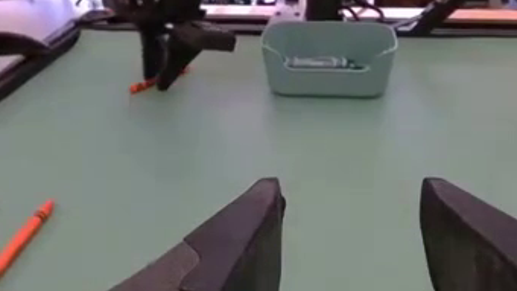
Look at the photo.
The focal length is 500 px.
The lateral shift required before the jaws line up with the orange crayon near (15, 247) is 206 millimeters to the left.
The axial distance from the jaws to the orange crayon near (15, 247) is 182 millimeters.
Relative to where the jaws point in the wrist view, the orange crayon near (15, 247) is 139 millimeters down.
